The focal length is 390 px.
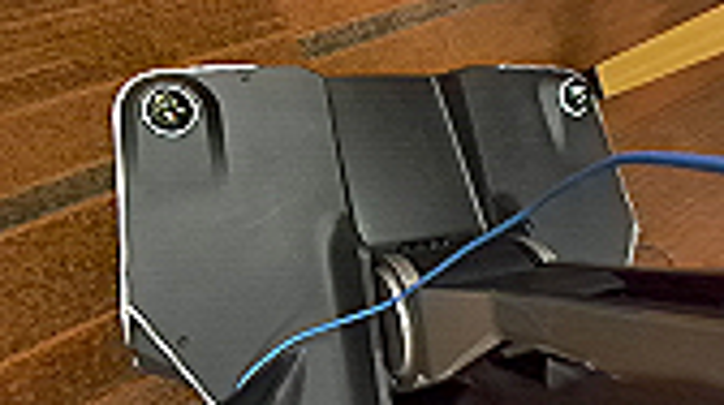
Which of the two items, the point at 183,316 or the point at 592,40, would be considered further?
the point at 592,40

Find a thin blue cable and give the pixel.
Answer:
[463, 252]

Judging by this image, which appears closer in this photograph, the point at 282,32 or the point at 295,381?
the point at 295,381

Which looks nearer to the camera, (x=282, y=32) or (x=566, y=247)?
(x=566, y=247)

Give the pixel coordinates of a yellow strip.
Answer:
(657, 53)

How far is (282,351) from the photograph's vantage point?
0.38m

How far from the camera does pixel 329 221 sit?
0.43 metres

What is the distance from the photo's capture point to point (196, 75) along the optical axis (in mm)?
430

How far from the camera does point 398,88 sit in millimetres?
546

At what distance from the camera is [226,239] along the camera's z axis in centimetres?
40.1

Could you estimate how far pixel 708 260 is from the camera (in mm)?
1035

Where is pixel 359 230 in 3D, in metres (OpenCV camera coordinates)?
(-0.002, 0.033, 0.455)

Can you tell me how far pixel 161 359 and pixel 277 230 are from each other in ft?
0.53

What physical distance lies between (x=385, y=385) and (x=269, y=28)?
0.69 metres

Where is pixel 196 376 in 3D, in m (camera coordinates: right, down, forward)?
(-0.155, 0.164, 0.366)

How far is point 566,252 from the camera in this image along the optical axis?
1.729 ft

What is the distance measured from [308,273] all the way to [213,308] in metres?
0.10

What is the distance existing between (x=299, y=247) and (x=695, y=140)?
126.3 cm

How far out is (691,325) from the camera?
0.16 meters
